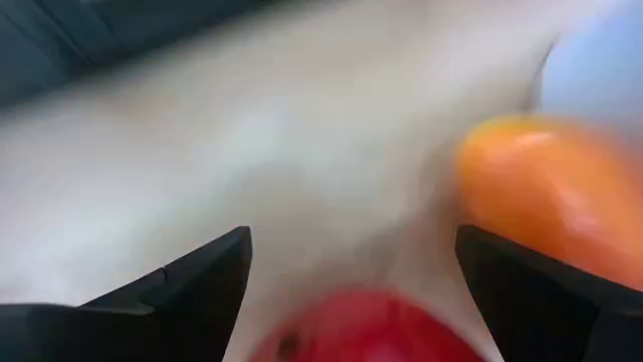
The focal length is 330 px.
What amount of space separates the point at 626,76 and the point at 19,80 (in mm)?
253

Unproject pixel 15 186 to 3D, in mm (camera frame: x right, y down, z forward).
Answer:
(-106, 1, 111)

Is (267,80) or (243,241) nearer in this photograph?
(243,241)

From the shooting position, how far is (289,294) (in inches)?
5.03

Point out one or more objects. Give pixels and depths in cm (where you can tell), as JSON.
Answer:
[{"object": "pepper", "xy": [548, 191]}, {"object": "apple", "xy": [363, 327], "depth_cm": 12.9}]

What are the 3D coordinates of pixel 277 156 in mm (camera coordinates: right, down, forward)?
(-18, -11, 128)

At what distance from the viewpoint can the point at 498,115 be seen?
148 millimetres

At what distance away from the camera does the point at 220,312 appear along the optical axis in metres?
0.083

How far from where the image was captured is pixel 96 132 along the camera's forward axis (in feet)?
0.381

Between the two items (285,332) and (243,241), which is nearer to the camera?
(243,241)

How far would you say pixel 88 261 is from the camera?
0.115m

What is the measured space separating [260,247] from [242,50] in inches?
3.03

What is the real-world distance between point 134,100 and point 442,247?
0.136 m

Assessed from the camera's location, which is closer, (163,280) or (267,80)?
(163,280)

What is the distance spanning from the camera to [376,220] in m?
0.135

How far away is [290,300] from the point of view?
5.04 inches

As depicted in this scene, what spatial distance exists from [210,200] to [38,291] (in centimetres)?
6.5

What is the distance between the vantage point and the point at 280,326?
12.7cm
